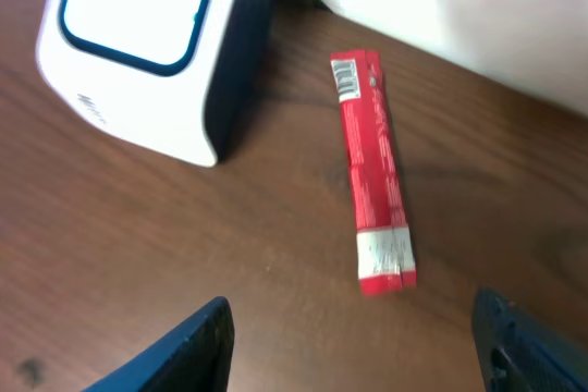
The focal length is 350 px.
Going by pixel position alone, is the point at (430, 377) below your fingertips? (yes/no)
yes
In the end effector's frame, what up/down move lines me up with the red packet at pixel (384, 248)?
down: 4.0 cm
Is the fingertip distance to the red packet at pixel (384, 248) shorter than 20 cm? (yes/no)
yes
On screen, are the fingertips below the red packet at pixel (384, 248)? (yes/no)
yes
